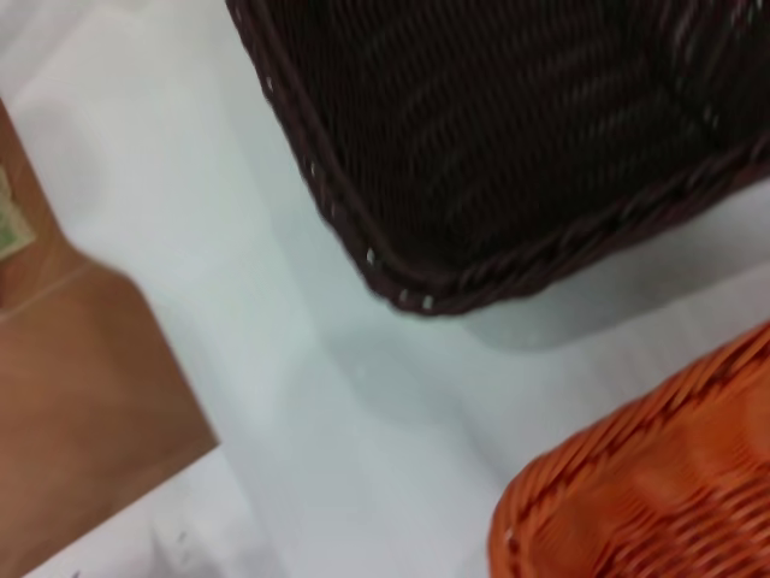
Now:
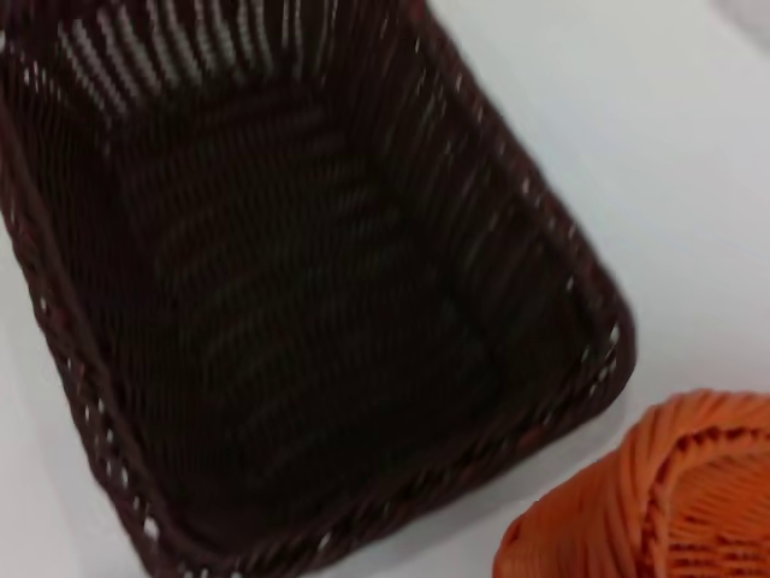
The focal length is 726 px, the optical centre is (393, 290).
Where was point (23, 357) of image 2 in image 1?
[258, 141]
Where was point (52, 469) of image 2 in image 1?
[290, 234]
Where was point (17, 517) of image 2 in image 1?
[265, 274]
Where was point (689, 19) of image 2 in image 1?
out of view
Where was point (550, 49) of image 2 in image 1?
out of view
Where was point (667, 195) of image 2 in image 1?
out of view
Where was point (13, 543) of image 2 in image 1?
[264, 296]
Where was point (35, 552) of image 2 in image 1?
[282, 302]
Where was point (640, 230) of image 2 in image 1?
out of view
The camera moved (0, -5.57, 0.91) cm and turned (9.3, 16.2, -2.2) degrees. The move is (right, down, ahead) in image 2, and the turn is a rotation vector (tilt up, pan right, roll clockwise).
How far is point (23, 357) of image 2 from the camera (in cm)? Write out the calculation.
Match in image 1: (258, 141)
Lens distortion: small
With the camera's turn undone = (258, 141) rotated by (-9.3, -16.2, 2.2) degrees = (37, 243)
Parallax in y = 243 - 357 = -114 px
Pixels from centre = 243 - 290 = -47 px
Depth = (focal length × move down - pixels from centre × move ahead) / parallax = (726 × (-5.57) - (-47) × 0.91) / (-114) = (-4043.82 - (-42.77)) / (-114) = -4001.05 / (-114) = 35.1 cm
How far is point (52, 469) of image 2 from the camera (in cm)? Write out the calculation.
Match in image 1: (290, 234)
Lens distortion: small
With the camera's turn undone = (290, 234) rotated by (-9.3, -16.2, 2.2) degrees = (65, 345)
Parallax in y = 345 - 469 = -124 px
Pixels from centre = 345 - 290 = 55 px
Depth = (focal length × move down - pixels from centre × move ahead) / parallax = (726 × (-5.57) - 55 × 0.91) / (-124) = (-4043.82 - 50.05) / (-124) = -4093.87 / (-124) = 33.0 cm
